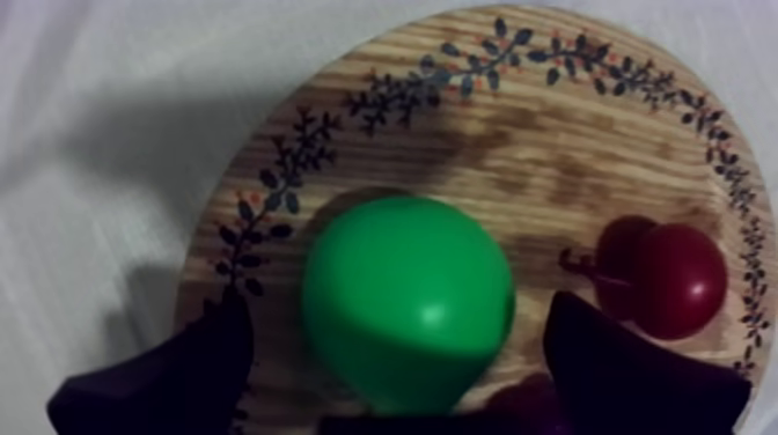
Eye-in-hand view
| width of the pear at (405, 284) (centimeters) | 6.4 |
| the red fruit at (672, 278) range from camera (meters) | 0.146 |
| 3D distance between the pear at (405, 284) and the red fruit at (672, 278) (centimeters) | 10.9 |
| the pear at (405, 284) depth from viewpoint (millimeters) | 118 |
